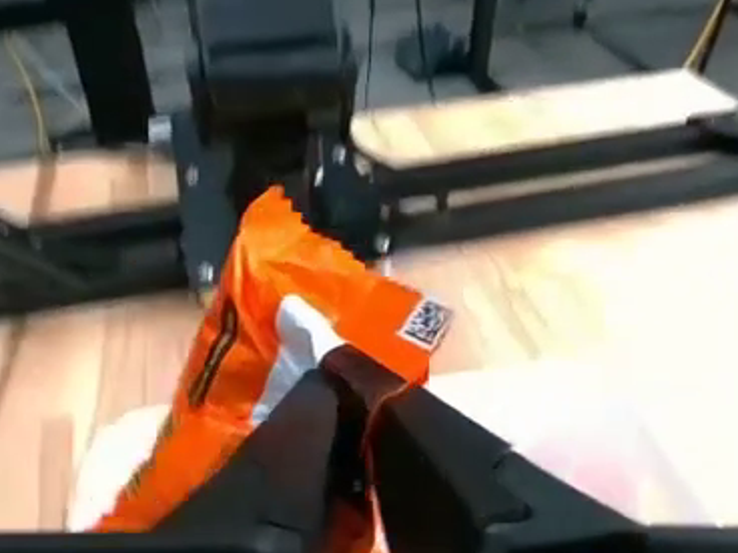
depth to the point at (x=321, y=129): 0.343 metres.
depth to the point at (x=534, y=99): 0.591 metres.
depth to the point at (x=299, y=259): 0.126 metres.
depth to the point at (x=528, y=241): 0.439 metres.
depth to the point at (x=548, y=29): 2.923 metres.
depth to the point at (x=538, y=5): 3.047 metres.
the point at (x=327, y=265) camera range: 0.125 metres.
